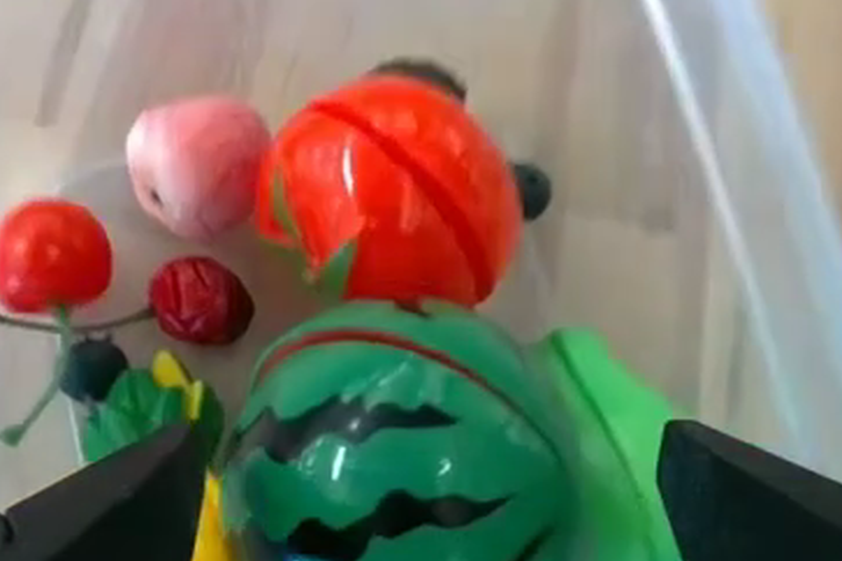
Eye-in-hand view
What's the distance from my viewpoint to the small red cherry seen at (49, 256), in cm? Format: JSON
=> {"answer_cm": 15.3}
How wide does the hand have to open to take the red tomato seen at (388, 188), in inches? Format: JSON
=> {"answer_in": 2.1}
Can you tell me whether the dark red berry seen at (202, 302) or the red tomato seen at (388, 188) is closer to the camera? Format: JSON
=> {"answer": "red tomato"}
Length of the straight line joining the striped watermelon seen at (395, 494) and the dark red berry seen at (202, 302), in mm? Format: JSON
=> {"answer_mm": 80}
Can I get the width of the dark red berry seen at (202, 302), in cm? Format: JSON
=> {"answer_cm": 2.4}
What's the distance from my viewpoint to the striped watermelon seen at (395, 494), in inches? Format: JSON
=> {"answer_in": 4.1}
